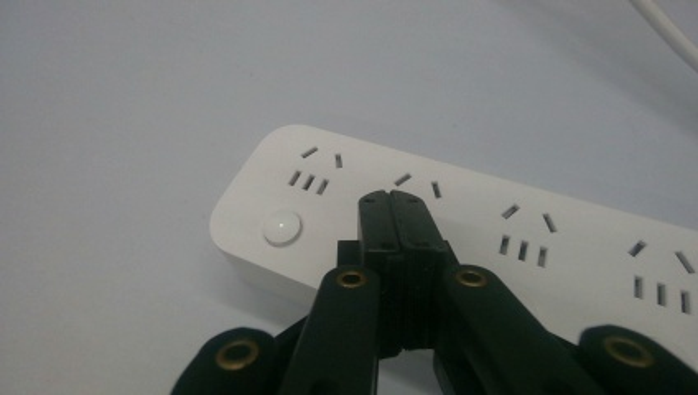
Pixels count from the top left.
> Width of the round white button please. In centimeters, please. Answer in a sentence.
The estimated width of the round white button is 1.4cm.
> What's the range from the camera to the white power strip in centimeters? Answer in a sentence.
Looking through the camera, the white power strip is about 13.4cm away.
> What depth would a depth sensor at the camera report for the round white button in centimeters? Answer in a sentence.
As far as I can tell, the round white button is 13.5cm from the camera.
